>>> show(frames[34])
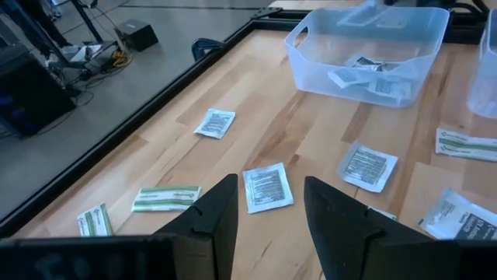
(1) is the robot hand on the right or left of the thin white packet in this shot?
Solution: Left
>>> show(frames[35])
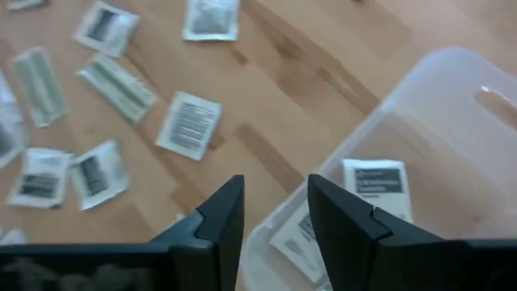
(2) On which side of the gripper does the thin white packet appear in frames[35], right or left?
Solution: Left
